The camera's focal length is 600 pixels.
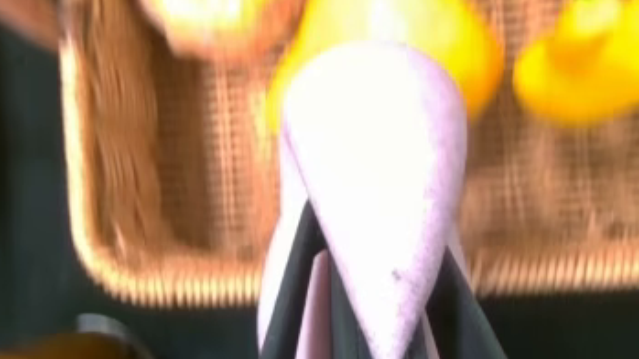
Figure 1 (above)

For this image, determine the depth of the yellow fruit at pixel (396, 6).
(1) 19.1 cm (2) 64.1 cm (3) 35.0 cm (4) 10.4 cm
(1)

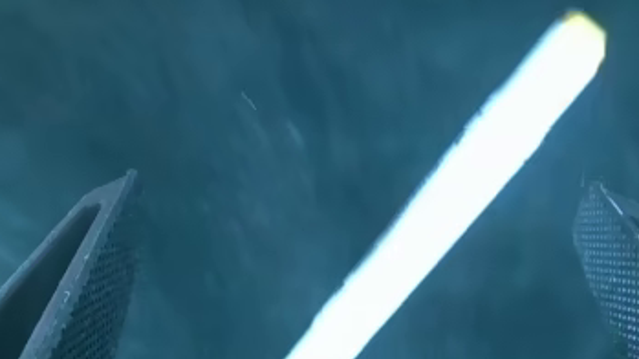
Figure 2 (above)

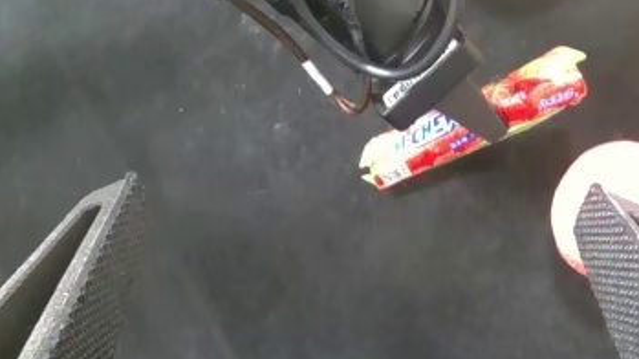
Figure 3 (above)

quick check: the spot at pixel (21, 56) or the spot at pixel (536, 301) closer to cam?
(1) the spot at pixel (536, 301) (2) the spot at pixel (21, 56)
(1)

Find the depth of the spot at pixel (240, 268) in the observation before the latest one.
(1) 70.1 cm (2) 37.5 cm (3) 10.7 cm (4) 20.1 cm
(4)

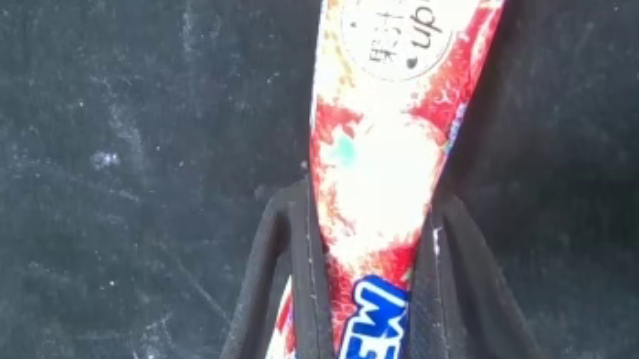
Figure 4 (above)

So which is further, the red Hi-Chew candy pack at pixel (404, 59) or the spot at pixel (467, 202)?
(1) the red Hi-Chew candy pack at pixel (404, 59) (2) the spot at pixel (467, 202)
(2)

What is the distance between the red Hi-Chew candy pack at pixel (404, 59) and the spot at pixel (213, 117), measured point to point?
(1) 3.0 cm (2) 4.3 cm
(2)

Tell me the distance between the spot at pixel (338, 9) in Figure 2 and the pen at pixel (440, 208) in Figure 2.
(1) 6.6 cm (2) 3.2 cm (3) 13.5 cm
(1)

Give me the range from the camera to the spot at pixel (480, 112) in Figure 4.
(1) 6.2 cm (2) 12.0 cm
(2)

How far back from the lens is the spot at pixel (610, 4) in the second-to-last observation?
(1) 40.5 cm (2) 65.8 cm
(1)

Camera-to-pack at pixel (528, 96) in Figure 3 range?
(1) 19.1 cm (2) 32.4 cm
(2)

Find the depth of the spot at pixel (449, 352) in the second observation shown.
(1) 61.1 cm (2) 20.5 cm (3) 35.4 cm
(2)

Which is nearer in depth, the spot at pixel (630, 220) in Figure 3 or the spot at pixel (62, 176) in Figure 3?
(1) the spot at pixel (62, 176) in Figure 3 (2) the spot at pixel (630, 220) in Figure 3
(2)

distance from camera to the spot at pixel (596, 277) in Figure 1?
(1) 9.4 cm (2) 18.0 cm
(2)

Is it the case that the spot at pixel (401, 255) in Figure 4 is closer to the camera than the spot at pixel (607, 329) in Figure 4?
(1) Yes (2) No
(1)

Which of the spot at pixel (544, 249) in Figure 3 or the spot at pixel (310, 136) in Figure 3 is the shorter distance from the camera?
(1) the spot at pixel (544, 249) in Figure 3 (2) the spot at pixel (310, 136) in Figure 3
(1)

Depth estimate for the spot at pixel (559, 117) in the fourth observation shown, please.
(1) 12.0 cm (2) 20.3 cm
(1)

